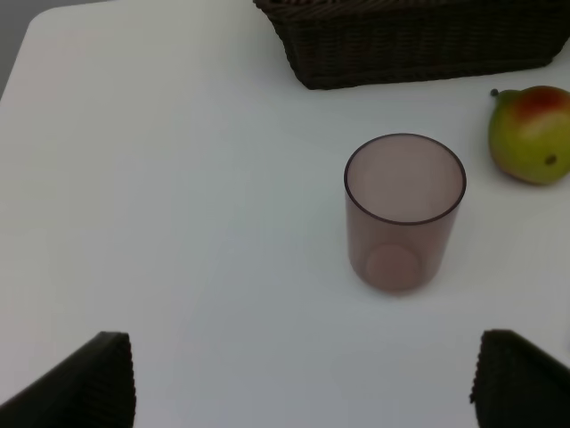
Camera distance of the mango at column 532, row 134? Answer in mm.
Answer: 354 mm
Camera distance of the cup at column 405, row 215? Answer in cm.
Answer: 34.0 cm
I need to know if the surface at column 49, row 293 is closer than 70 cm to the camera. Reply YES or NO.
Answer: YES
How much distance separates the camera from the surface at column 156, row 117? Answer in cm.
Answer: 47.3 cm
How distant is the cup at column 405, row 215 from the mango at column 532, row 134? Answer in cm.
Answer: 10.1 cm
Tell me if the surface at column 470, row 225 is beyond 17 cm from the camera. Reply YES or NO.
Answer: YES
